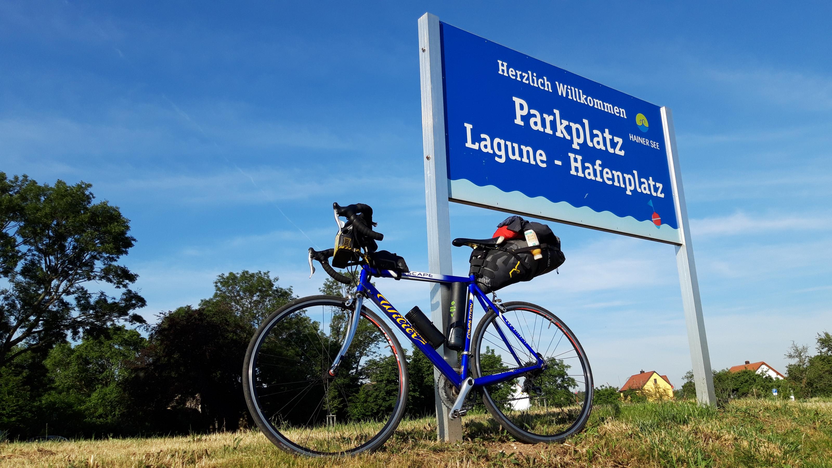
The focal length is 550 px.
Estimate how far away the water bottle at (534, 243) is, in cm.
419.5
